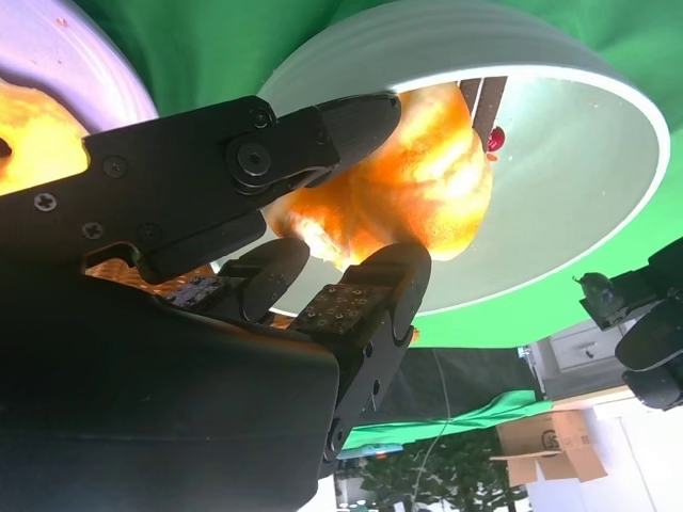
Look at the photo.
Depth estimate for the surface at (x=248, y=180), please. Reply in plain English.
The range from the camera to the surface at (x=248, y=180) is 3.1 inches.
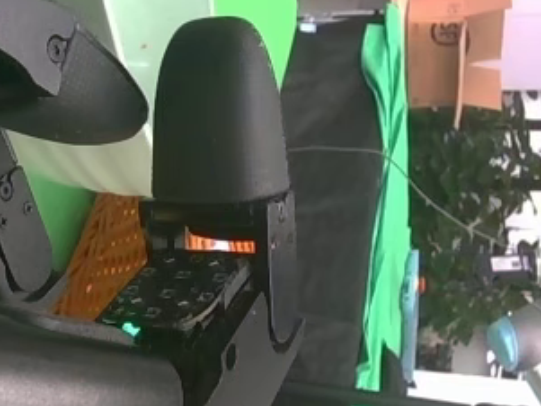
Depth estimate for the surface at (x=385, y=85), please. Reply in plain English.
The range from the camera to the surface at (x=385, y=85) is 50.9 inches.
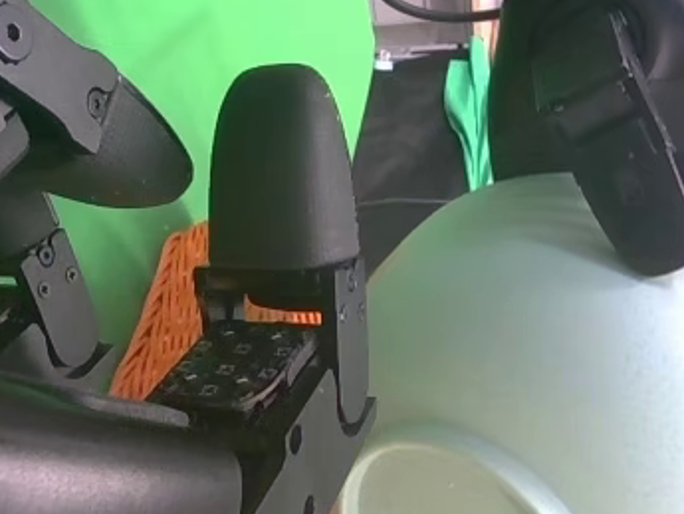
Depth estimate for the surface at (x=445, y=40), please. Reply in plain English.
The range from the camera to the surface at (x=445, y=40) is 91.2 inches.
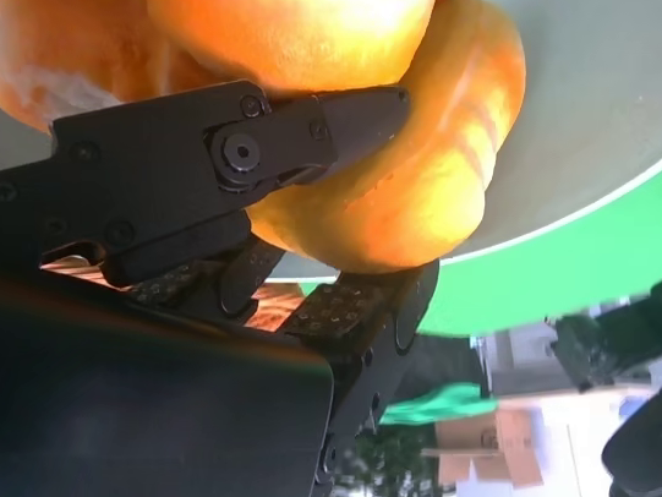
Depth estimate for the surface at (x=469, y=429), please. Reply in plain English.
The range from the camera to the surface at (x=469, y=429) is 85.5 inches.
